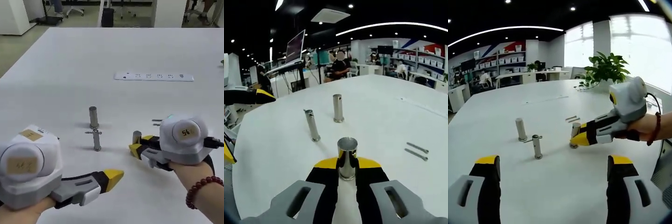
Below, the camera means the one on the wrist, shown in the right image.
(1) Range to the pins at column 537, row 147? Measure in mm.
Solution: Close to 186 millimetres.
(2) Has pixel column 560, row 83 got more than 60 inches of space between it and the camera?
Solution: no
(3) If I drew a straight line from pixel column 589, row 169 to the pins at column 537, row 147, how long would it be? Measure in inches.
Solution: approx 4.8 inches
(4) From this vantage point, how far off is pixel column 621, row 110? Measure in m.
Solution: Somewhere near 0.152 metres.
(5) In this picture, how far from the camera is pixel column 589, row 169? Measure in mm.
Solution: Roughly 179 millimetres.
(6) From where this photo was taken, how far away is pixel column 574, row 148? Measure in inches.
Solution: Looks like 9.4 inches.
